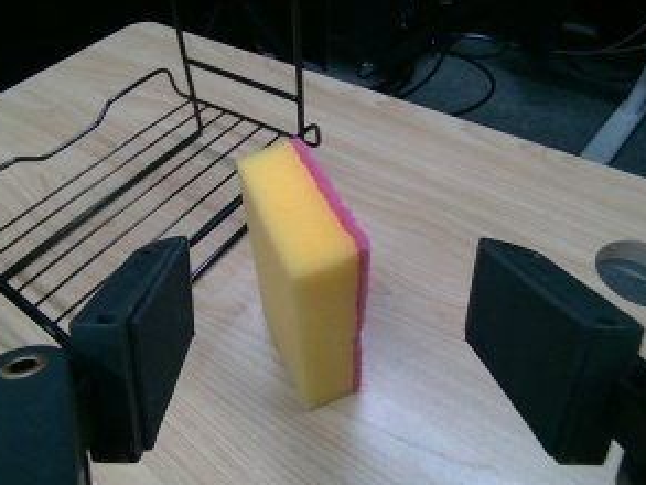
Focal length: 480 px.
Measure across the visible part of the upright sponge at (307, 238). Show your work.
True size: about 12.6 cm
Edges: (291, 140), (336, 401)
Size in the image = sqrt((336 - 291)^2 + (401 - 140)^2) = 265 px
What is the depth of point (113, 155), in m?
0.389
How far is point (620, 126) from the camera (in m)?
1.319
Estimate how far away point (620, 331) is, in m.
0.069
